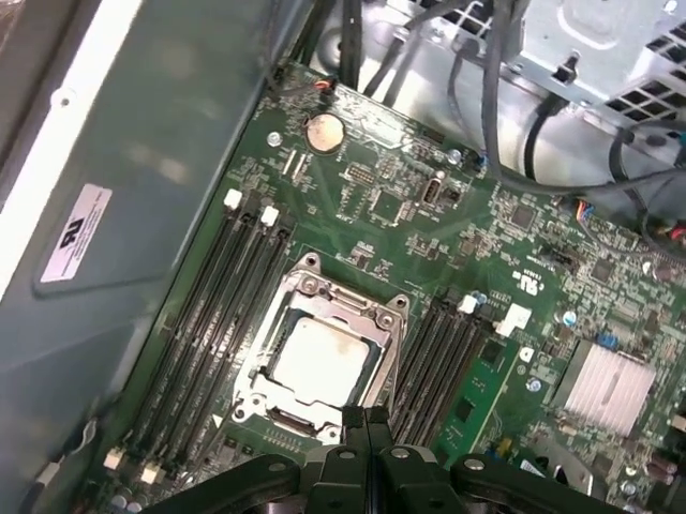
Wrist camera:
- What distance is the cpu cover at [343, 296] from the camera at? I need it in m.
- 0.231 metres
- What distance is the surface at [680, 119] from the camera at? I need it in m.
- 0.234 metres
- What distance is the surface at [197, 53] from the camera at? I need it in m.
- 0.141 metres
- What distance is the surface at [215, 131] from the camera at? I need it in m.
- 0.195 metres
